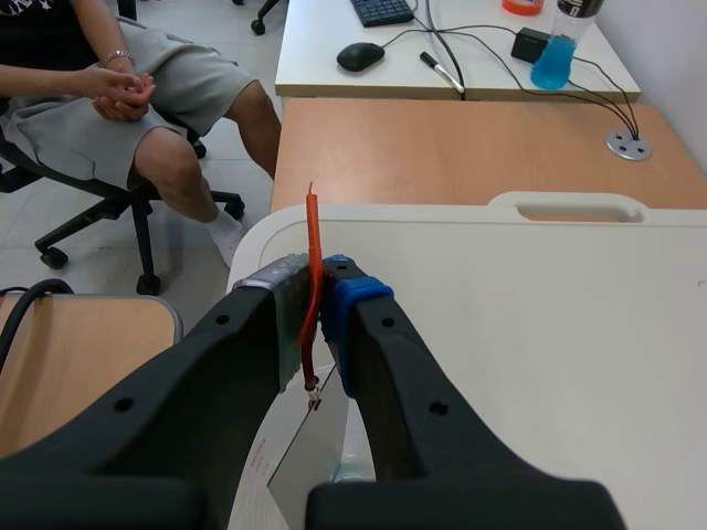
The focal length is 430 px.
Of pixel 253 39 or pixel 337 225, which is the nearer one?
pixel 337 225

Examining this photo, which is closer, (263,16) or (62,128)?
(62,128)

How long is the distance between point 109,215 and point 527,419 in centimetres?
123.9

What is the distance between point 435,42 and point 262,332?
91.6 cm

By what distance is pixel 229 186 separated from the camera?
1561mm

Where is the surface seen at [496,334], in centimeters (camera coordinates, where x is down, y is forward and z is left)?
(4.7, 28.3, -8.9)

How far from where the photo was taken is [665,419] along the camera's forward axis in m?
0.254

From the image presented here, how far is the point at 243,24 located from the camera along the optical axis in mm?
2203

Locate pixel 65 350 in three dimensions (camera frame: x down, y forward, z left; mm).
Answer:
(104, 504, 347)

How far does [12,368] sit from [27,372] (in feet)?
0.059

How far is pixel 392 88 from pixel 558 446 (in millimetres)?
689

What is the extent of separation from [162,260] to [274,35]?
136.9 centimetres

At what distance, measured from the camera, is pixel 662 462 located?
0.240 metres

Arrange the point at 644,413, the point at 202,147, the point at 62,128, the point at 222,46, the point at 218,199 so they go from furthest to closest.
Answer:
the point at 222,46 → the point at 202,147 → the point at 218,199 → the point at 62,128 → the point at 644,413

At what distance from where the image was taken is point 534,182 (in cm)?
67.2

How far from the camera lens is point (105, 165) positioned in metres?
0.904

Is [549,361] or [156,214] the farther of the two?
[156,214]

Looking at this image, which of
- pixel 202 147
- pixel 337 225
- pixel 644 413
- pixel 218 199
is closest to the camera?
pixel 644 413

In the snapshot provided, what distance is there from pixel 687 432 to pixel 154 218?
1560 mm

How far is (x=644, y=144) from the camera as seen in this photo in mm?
727

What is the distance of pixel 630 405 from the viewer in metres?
0.258

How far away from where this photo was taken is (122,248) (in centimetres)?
141.3

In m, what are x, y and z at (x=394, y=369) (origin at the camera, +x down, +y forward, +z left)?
(0.019, 0.076, -0.006)
